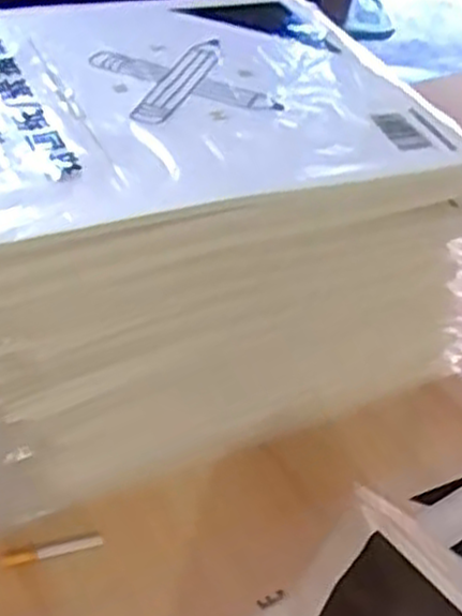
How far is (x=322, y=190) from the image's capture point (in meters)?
0.56

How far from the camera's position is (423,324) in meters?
0.71

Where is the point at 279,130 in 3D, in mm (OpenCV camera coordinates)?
(32, -126, 615)

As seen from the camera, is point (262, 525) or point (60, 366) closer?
point (60, 366)

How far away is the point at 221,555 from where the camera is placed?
640 mm

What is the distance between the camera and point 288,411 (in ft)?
2.28

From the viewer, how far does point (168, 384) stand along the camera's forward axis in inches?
23.17

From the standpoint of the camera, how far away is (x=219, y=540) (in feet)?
2.12

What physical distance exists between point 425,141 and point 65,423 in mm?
330

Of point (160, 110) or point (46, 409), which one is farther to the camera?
point (160, 110)

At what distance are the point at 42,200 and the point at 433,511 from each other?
430 millimetres

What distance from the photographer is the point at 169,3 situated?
2.436 ft

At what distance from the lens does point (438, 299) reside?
0.70 meters

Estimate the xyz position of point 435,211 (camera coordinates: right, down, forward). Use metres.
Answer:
(0.147, -0.068, 0.627)

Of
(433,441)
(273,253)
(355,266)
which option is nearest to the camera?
(273,253)

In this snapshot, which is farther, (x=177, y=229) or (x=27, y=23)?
(x=27, y=23)

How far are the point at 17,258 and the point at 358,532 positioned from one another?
0.27 metres

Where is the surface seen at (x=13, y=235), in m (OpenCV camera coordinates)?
(-0.129, -0.043, 0.475)

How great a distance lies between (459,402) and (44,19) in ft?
1.64

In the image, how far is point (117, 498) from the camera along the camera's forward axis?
0.63m

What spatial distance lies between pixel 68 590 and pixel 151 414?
0.496ft

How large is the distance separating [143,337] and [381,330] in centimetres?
23.3

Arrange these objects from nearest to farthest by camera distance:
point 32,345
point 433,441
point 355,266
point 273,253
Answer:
point 32,345 → point 273,253 → point 355,266 → point 433,441
